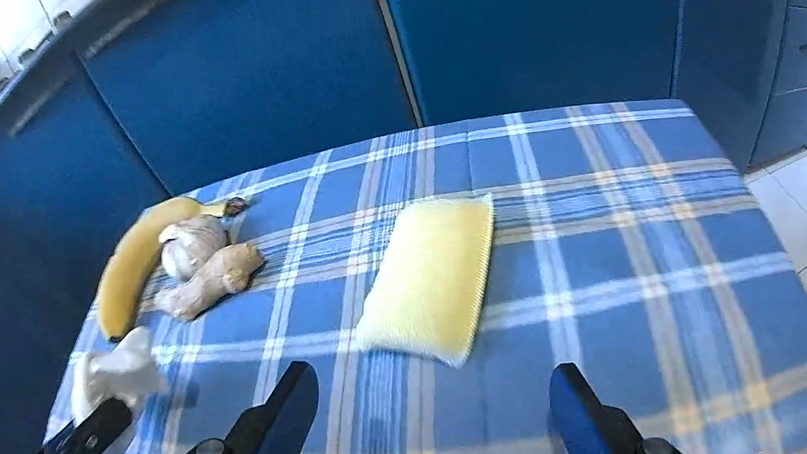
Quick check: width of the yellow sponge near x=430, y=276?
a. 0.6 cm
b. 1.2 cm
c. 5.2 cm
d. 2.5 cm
c. 5.2 cm
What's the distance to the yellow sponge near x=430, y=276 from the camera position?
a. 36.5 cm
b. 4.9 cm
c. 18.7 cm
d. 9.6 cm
c. 18.7 cm
